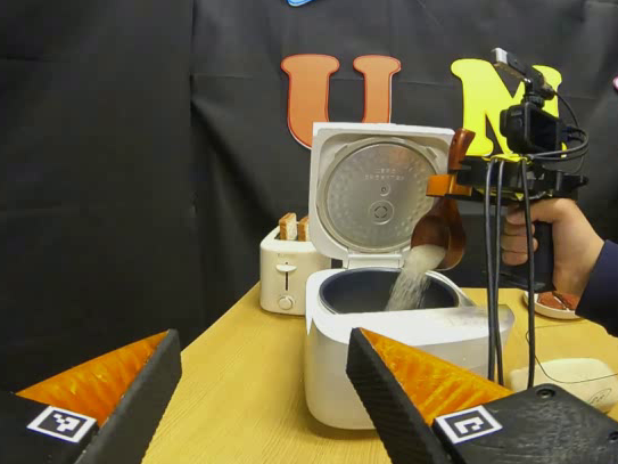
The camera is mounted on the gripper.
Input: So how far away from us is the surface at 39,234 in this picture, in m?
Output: 0.603 m
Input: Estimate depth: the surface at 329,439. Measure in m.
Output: 0.368 m
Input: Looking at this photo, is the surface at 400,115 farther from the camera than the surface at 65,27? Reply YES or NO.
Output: YES
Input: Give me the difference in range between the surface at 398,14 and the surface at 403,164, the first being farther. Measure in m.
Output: 0.298 m
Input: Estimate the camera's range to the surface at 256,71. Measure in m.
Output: 0.875 m
